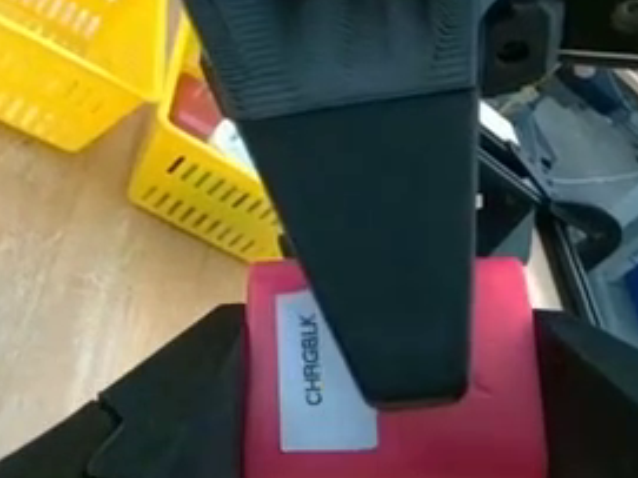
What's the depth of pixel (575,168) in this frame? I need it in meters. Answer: 3.547 meters, roughly.
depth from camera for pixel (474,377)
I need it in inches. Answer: About 3.7 inches.
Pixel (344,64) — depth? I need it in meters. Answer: I'd say 0.090 meters.
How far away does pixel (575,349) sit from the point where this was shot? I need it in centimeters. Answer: Somewhere near 8.8 centimeters.
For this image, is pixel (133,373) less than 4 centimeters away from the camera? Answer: No.
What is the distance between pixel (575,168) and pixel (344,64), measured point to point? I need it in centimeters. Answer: 366.8 centimeters
